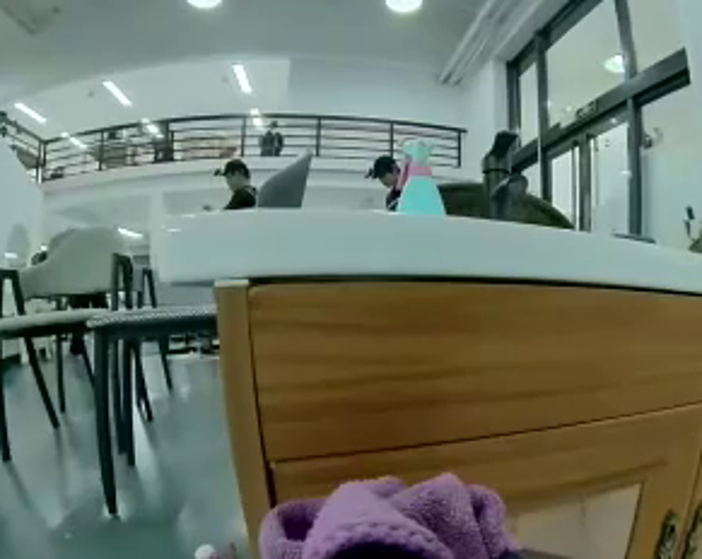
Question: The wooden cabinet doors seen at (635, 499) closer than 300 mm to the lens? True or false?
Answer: true

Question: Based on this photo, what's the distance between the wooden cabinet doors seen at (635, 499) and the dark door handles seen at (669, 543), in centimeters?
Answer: The distance is about 5.7 cm.

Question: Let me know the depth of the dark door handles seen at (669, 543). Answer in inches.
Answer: That's 5.8 in.

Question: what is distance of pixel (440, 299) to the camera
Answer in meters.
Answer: Depth: 0.148 m.

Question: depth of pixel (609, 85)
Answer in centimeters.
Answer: 323.5 cm.

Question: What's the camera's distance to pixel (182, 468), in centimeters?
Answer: Close to 94.9 cm.

